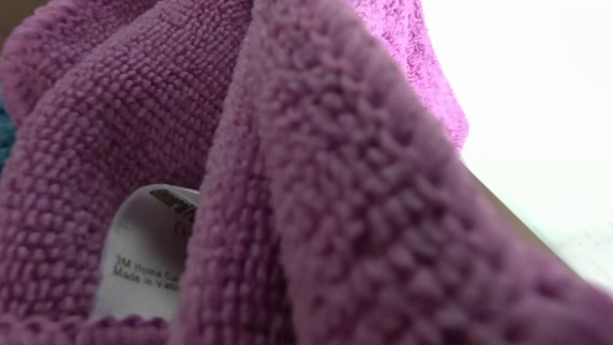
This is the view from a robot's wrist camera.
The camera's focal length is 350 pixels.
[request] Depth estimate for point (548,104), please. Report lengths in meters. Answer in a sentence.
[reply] The range from the camera to point (548,104) is 0.363 meters.
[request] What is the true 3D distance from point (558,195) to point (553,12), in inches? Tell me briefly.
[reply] Straight-line distance, point (558,195) to point (553,12): 13.5 inches.
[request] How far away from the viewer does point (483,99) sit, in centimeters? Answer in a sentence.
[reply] From the lens, point (483,99) is about 37.4 centimeters away.
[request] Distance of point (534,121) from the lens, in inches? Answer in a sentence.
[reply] The camera sees point (534,121) at a depth of 15.3 inches.
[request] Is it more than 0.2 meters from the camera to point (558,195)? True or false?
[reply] True.
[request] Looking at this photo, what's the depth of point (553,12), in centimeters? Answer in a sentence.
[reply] The camera is separated from point (553,12) by 27.9 centimeters.
